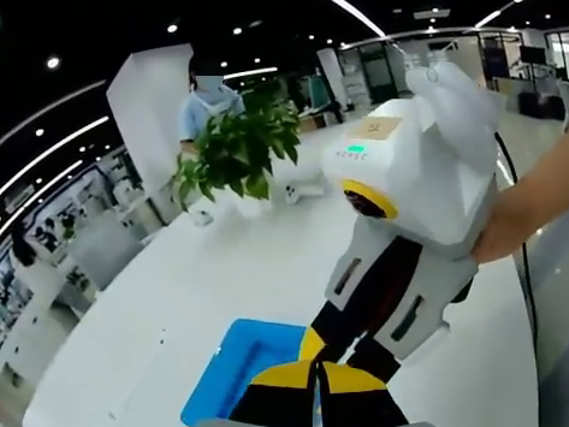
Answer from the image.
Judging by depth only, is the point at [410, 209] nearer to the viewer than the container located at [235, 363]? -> yes
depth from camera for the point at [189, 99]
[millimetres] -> 1424 mm
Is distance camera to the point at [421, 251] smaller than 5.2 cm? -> no
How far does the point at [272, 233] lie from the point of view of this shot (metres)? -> 0.616 m
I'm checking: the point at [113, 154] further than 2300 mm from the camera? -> yes
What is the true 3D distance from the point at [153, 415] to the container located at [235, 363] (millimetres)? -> 186 mm
